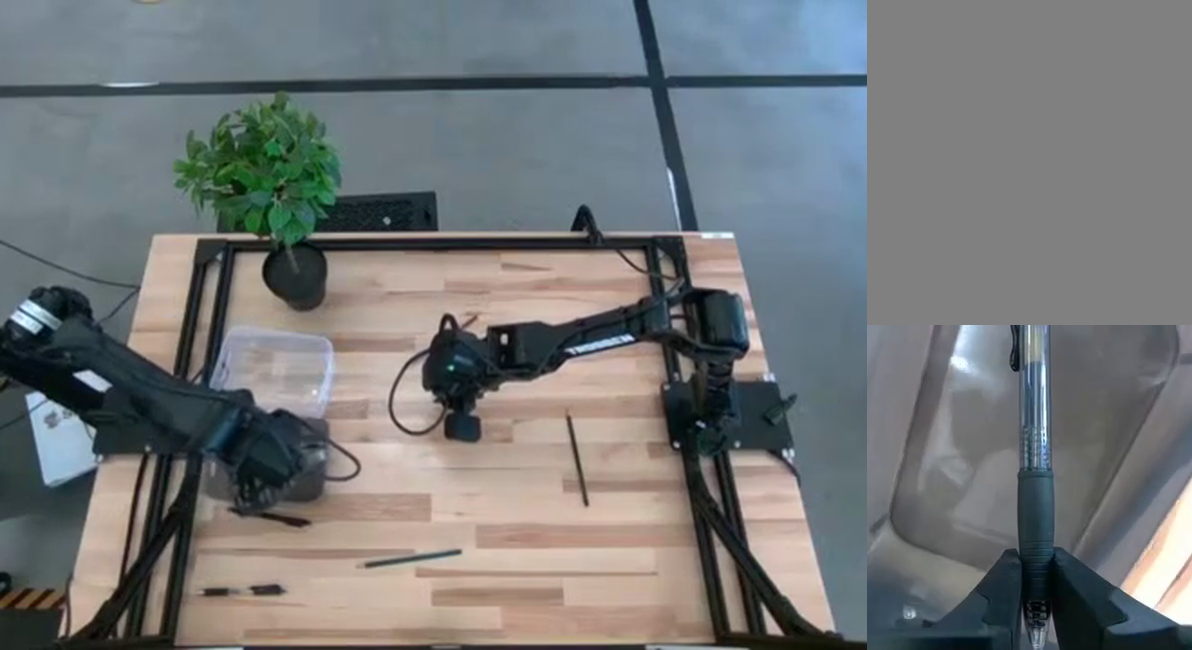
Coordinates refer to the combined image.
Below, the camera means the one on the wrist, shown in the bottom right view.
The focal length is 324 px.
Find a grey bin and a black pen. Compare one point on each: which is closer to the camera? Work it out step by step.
Grey bin: at (982, 475), depth ≈ 19.8 cm
Black pen: at (1033, 456), depth ≈ 10.1 cm
Compare the depths: 10.1 < 19.8
Answer: black pen
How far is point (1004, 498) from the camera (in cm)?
20.4
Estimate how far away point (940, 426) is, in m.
0.187
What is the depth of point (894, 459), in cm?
19.6
